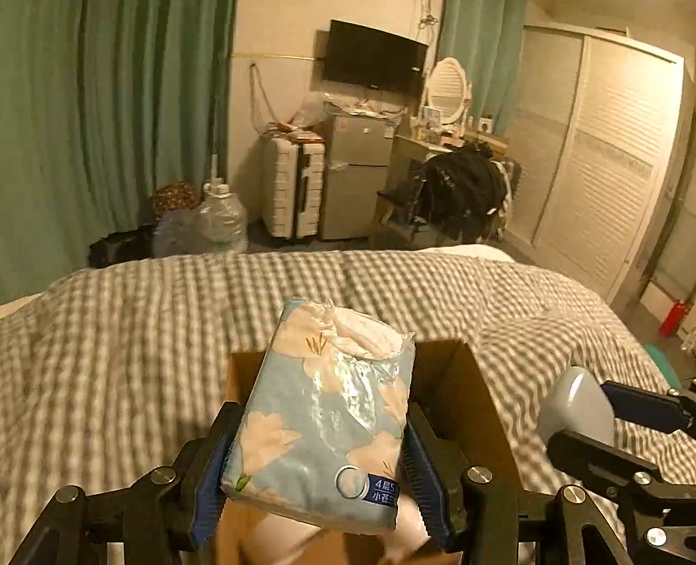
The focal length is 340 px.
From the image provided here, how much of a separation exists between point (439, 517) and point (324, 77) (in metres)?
2.287

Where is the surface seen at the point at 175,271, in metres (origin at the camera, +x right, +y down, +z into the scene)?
(-0.242, -0.021, 0.438)

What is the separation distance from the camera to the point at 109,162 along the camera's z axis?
1621mm

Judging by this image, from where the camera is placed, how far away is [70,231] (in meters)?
1.278

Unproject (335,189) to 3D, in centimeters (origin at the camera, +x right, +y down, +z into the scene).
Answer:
(-6.8, -54.7, 195.2)

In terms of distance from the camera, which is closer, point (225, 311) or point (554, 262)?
point (225, 311)

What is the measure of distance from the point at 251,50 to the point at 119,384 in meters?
2.092

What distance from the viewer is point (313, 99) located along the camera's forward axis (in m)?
1.959

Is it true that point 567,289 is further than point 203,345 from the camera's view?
Yes

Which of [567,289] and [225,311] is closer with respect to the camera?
[225,311]

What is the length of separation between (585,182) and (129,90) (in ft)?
10.096

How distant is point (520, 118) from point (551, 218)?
2.995ft

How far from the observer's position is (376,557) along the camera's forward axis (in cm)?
22.5

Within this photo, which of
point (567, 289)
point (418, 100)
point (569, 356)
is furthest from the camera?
point (418, 100)

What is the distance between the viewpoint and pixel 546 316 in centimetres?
49.9

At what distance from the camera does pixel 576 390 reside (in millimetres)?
123

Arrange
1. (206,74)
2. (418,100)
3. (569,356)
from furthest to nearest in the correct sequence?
(418,100), (206,74), (569,356)

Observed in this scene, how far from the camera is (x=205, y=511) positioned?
6.6cm

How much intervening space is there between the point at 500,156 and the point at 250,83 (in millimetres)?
1754

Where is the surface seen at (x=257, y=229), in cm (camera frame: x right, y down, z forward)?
(-56.7, -34.2, 210.4)

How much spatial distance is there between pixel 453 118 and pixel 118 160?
2323mm

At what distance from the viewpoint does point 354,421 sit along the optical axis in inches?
3.60

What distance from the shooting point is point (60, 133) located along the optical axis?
1.108 metres
